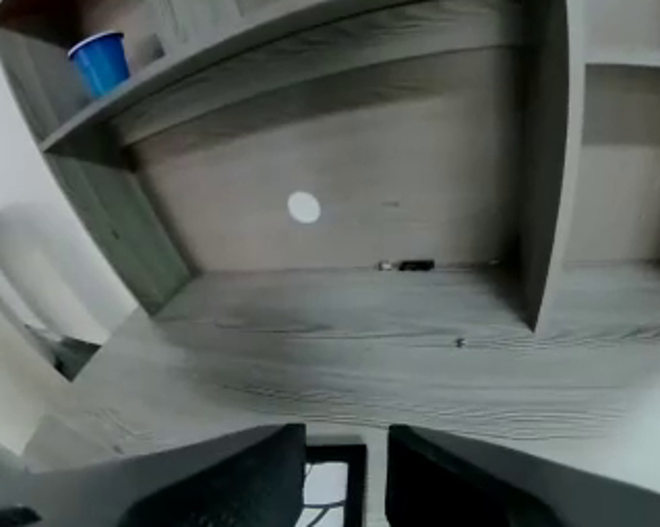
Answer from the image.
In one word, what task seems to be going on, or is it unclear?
Unclear

Where along the depth axis is pixel 638,294, counting from the camera? Roughly is fine. Don't use digits.
Eleven inches

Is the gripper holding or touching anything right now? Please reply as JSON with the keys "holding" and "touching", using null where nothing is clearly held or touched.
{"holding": null, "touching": null}

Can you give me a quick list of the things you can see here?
Blue cup, grey wooden shelves, desk surface, white round spot, small black item, gripper jaws

From where this photo was taken, how far away is pixel 247,244? Roughly is fine. Don't use digits.
Twenty-one inches

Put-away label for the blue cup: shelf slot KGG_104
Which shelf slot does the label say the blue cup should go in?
The label says the blue cup should go in shelf slot KGG_104.

Tell me: the grey wooden table at 375,339 or pixel 346,259, which is nearer the camera?
The grey wooden table at 375,339

Compare pixel 166,366 with pixel 274,91: which one is closer to the camera?
Pixel 274,91

